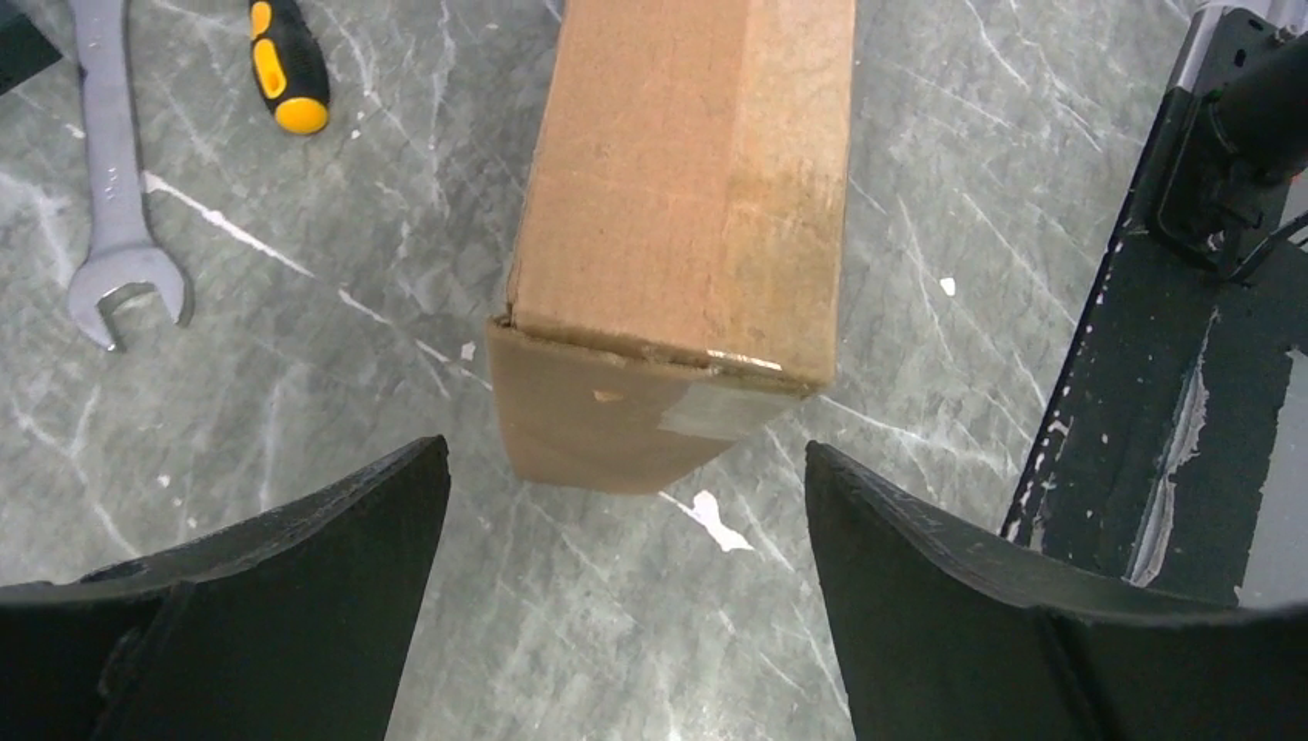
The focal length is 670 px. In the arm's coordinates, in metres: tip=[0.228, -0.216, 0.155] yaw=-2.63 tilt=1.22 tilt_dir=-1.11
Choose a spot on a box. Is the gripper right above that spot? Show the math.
Box: pixel (660, 340)
Spot straight below the gripper: (586, 523)
Gap right in the picture ≈ 0.001 m
Gap up in the picture ≈ 0.011 m
Picture right, in the arm's axes = (cos(yaw), sin(yaw)) = (cos(-2.63), sin(-2.63)) = (-0.872, -0.490)
Picture up, in the arm's axes = (-sin(yaw), cos(yaw)) = (0.490, -0.872)
Move = gap right × picture right + gap up × picture up = 0.001 × (-0.872, -0.490) + 0.011 × (0.490, -0.872) = (0.005, -0.010) m
Goal = tip + move = (0.228, -0.216) + (0.005, -0.010) = (0.233, -0.226) m
Distance to move = √(0.005² + (-0.010)²) = 0.011 m
Lined up (within 0.02 m)? 0.011 < 0.02, so yes
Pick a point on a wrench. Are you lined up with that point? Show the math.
Wrench: pixel (128, 263)
Spot straight below the gripper: (586, 523)
Gap right in the picture ≈ -0.196 m
Gap up in the picture ≈ 0.098 m
Picture right, in the arm's axes = (cos(yaw), sin(yaw)) = (cos(-2.63), sin(-2.63)) = (-0.872, -0.490)
Picture up, in the arm's axes = (-sin(yaw), cos(yaw)) = (0.490, -0.872)
Move = gap right × picture right + gap up × picture up = -0.196 × (-0.872, -0.490) + 0.098 × (0.490, -0.872) = (0.219, 0.011) m
Goal = tip + move = (0.228, -0.216) + (0.219, 0.011) = (0.447, -0.205) m
Distance to move = √(0.219² + 0.011²) = 0.219 m
Lined up (within 0.02 m)? 0.219 ≥ 0.02, so no
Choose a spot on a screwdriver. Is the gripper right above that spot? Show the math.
Screwdriver: pixel (292, 84)
Spot straight below the gripper: (586, 523)
Gap right in the picture ≈ -0.139 m
Gap up in the picture ≈ 0.179 m
Picture right, in the arm's axes = (cos(yaw), sin(yaw)) = (cos(-2.63), sin(-2.63)) = (-0.872, -0.490)
Picture up, in the arm's axes = (-sin(yaw), cos(yaw)) = (0.490, -0.872)
Move = gap right × picture right + gap up × picture up = -0.139 × (-0.872, -0.490) + 0.179 × (0.490, -0.872) = (0.209, -0.088) m
Goal = tip + move = (0.228, -0.216) + (0.209, -0.088) = (0.437, -0.304) m
Distance to move = √(0.209² + (-0.088)²) = 0.227 m
Lined up (within 0.02 m)? 0.227 ≥ 0.02, so no
